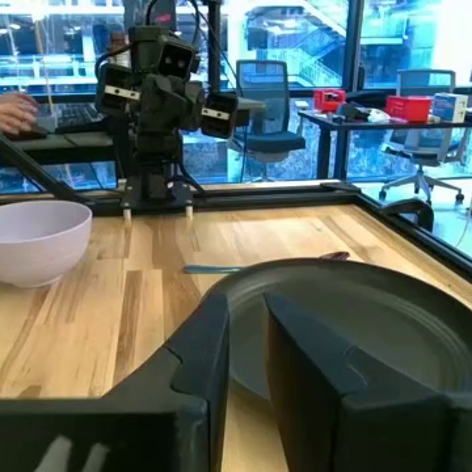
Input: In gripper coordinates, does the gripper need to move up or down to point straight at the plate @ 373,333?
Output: down
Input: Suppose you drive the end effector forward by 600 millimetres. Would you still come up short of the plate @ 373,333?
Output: nope
